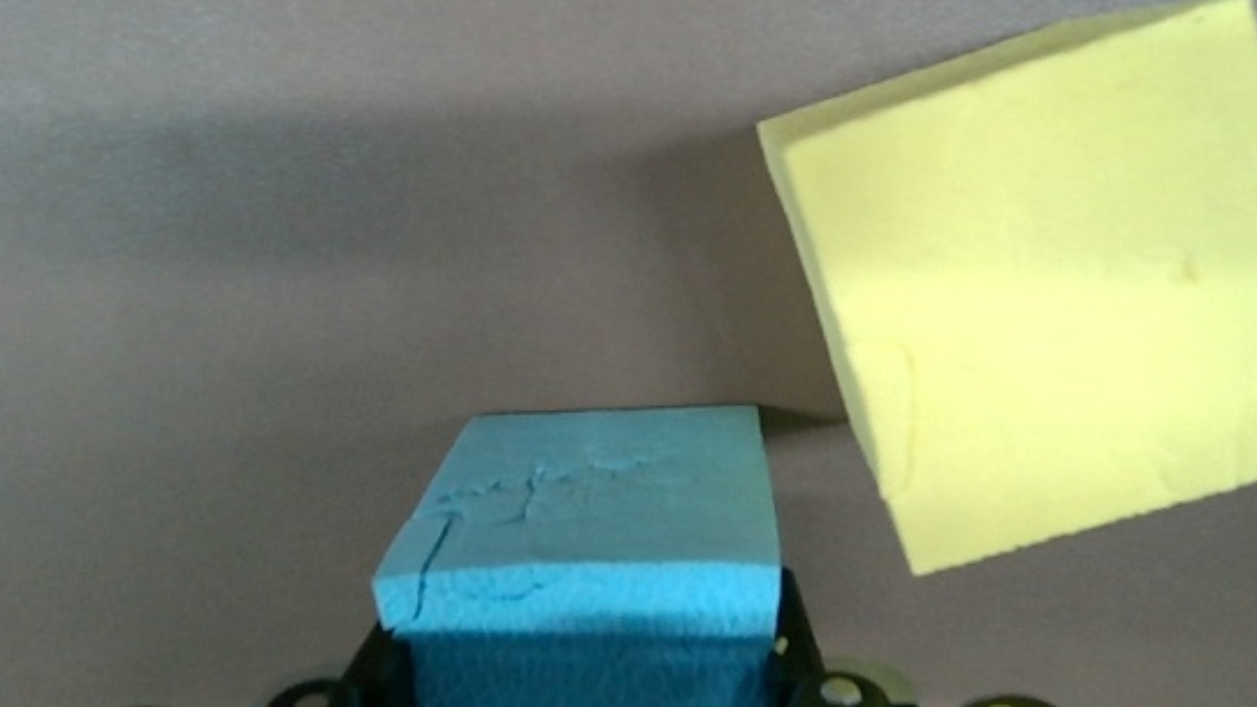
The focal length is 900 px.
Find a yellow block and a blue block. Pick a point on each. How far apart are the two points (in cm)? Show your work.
Yellow block: at (1049, 228), depth ~ 11.3 cm
Blue block: at (578, 576), depth ~ 12.3 cm
Difference in the image plane ~ 7.7 cm
Depth difference = 12.3 - 11.3 = 1.0 cm
Distance = sqrt(difference in the image plane**2 + depth difference**2) = sqrt(7.7**2 + 1.0**2) = 7.8 cm
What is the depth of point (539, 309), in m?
0.179
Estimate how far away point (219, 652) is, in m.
0.200
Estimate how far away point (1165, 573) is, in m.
0.184
